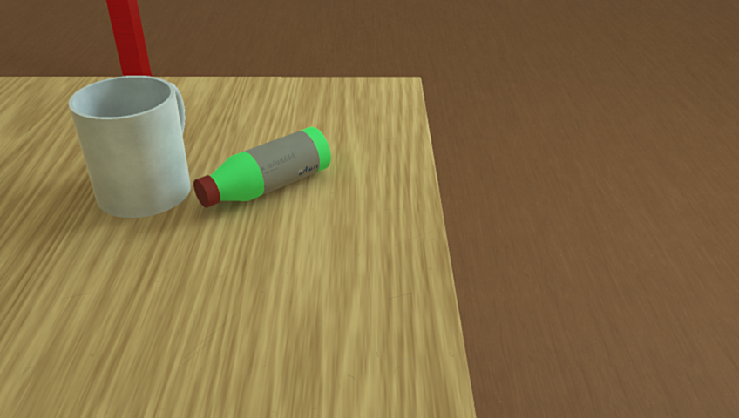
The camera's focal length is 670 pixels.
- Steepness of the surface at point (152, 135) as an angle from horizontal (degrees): 90
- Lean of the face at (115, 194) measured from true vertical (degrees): 1
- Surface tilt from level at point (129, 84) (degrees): 90
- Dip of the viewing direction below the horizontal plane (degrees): 35
